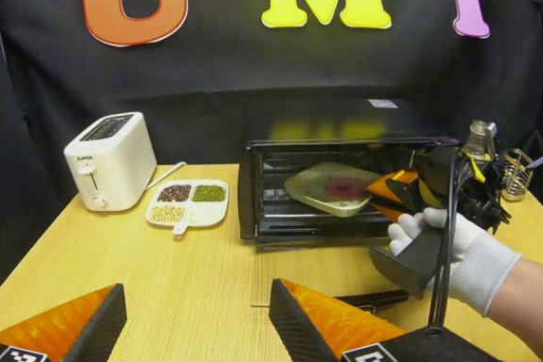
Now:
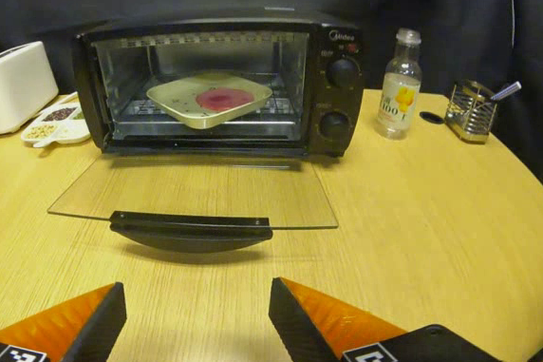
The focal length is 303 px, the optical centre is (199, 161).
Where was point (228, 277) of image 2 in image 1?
hidden
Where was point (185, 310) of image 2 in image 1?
hidden
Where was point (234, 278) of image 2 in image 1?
hidden
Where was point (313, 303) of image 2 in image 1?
on the gripper
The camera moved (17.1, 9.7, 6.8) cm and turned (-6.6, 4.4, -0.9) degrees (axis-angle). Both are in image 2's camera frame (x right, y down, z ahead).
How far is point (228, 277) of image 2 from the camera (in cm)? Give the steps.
In image 1: hidden, so can't triangulate
Estimated depth: about 24.2 cm
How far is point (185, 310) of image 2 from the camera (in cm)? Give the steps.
In image 1: hidden, so can't triangulate
Estimated depth: about 21.7 cm
